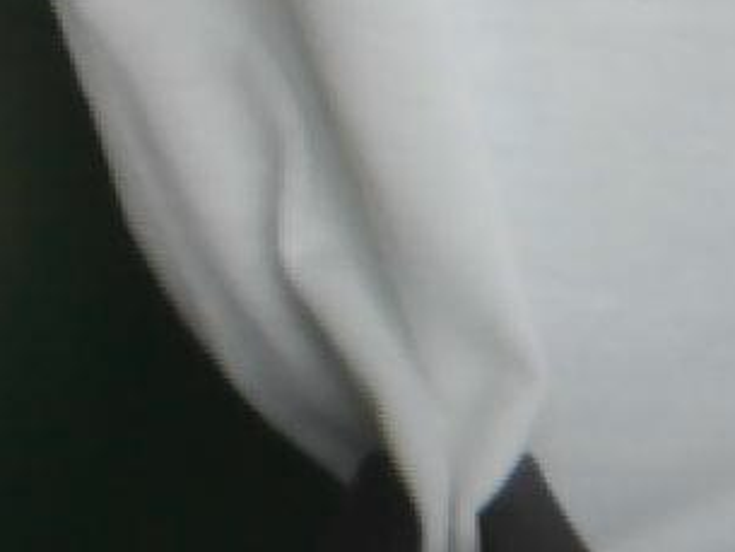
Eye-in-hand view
Depth of the surface at (90, 13) from the viewer? Report lengths in inches. A rough figure will do. Write numbers in words.
five inches

Give me the direct distance from the surface at (290, 112) to the surface at (90, 13). Report lengths in inches. A rough figure will do. Write numbers in words.
one inch

Camera-to-surface at (278, 27) range? Report lengths in inches. A rough figure will do. Write numbers in words.
five inches

So how far away from us is the surface at (107, 377) in this picture? Report lengths in inches. A rough figure will do. Write numbers in words.
six inches

Which one's nearer, the surface at (485, 526) or the surface at (290, 112)?
the surface at (485, 526)

